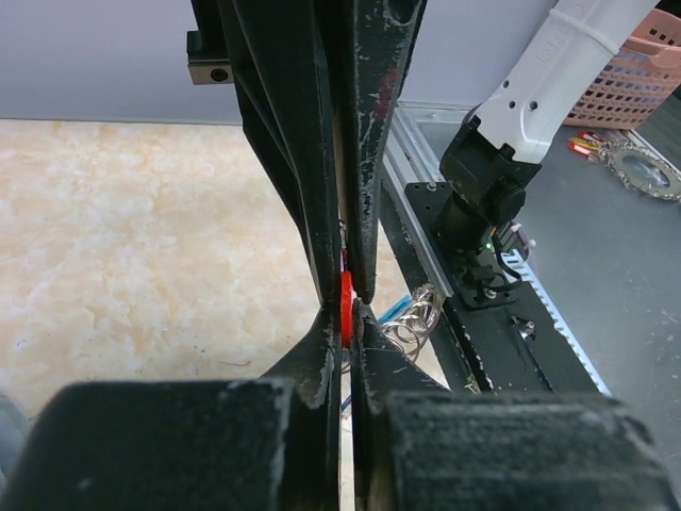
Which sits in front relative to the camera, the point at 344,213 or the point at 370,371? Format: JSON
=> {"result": "point at 370,371"}
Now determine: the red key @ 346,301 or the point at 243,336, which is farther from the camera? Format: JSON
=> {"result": "point at 243,336"}
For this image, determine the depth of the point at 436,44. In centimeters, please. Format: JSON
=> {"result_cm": 64.3}
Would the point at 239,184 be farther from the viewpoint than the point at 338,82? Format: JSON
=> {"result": true}
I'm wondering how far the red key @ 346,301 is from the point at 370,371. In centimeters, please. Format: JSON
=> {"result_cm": 3.2}
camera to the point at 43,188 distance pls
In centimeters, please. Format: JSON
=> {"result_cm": 43.7}
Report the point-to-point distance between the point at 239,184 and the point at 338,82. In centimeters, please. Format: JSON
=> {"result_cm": 42.7}
